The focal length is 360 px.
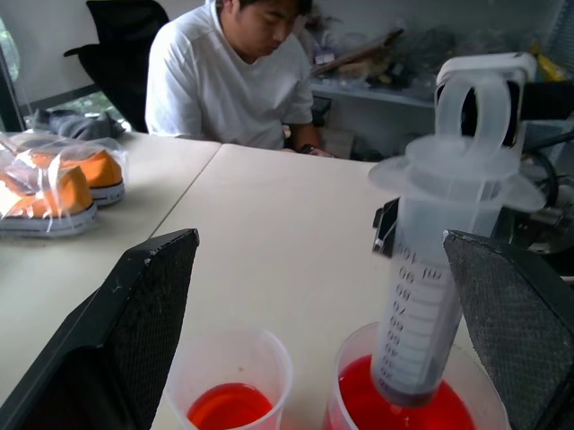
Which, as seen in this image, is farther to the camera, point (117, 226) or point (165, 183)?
point (165, 183)

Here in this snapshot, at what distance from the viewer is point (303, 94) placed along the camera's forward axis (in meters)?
1.057

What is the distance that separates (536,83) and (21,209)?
49.8cm

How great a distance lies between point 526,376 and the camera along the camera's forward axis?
0.066 m

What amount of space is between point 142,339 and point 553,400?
0.245 ft

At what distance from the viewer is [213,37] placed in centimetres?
85.3

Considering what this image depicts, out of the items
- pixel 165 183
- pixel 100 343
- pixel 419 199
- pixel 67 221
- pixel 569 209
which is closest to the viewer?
pixel 100 343

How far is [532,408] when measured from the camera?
6.4 centimetres

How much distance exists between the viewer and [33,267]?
39.8 cm

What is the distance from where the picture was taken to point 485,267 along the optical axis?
0.265ft

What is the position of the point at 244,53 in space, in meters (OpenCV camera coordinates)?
(-0.105, -0.409, 0.886)

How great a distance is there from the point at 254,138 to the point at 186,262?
0.944 metres

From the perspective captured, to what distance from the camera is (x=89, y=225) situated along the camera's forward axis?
1.459ft

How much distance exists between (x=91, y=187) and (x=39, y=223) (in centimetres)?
8.3

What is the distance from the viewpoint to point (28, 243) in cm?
42.9

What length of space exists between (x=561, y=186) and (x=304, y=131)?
3.018 feet

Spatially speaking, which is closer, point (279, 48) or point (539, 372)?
point (539, 372)

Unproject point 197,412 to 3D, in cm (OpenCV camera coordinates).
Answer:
(-6.3, 14.1, 25.1)

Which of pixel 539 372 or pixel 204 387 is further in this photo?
pixel 204 387

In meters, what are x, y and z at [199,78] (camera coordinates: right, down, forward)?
(-0.215, -0.342, 0.878)

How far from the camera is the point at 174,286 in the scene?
0.084 m

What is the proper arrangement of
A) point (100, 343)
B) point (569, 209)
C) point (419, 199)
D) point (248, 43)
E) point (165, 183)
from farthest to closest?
1. point (248, 43)
2. point (165, 183)
3. point (569, 209)
4. point (419, 199)
5. point (100, 343)

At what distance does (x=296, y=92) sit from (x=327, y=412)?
37.79 inches
